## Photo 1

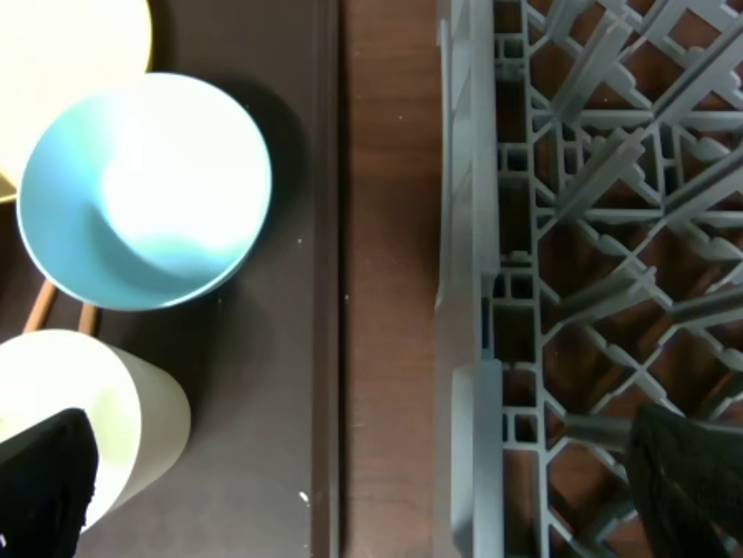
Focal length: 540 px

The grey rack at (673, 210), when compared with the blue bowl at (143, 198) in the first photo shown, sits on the right.
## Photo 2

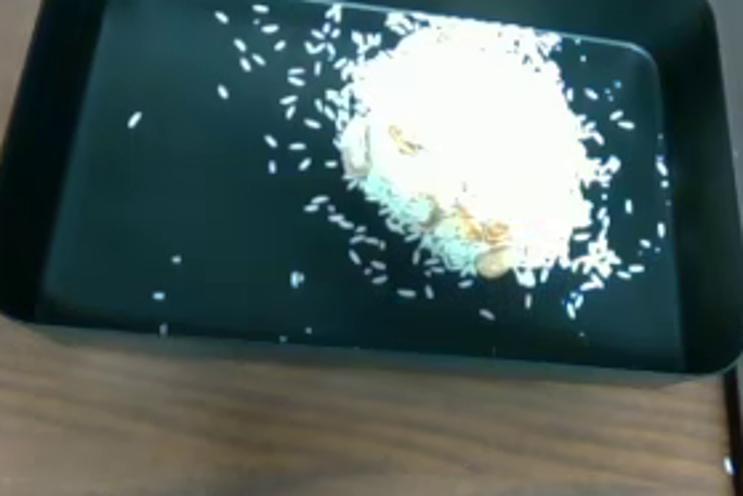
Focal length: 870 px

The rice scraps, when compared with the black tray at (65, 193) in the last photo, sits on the right.
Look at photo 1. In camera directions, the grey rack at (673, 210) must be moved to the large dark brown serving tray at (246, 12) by 22 cm left, 13 cm up and 7 cm forward.
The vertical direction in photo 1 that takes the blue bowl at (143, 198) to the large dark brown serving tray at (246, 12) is up.
